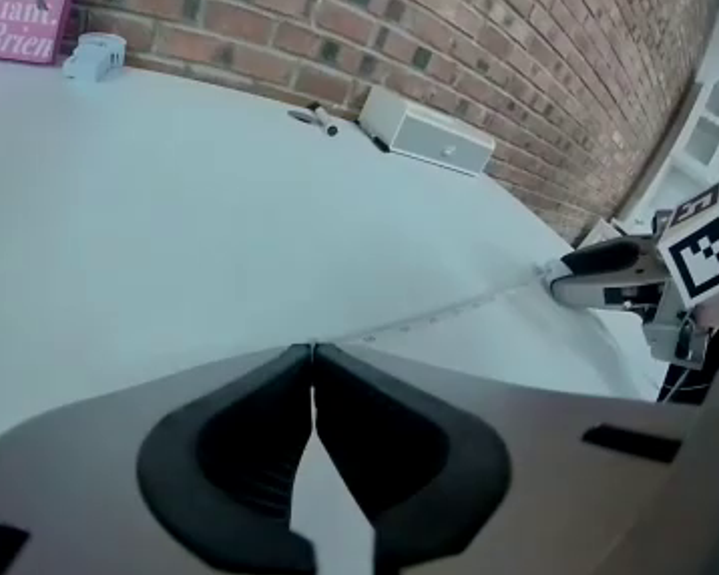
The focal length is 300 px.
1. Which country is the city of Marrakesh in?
Marrakesh is in Morocco.
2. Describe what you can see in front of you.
My dark gripper fingers are over a white tabletop, and another gripper with a black-and-white square marker is on the right. A thin, pale strip runs across the table between the two grippers. Along the back, near a brick wall, are a small white box with a drawer-like front, a few small items and part of a pink sign or book.
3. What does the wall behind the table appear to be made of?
It appears to be made of reddish-brown bricks.
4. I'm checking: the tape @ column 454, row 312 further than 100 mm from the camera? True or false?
true
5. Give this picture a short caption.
Two grippers over a white table
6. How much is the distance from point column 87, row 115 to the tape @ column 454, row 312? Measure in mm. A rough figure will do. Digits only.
374
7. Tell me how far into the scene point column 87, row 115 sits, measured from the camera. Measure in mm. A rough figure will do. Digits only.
183
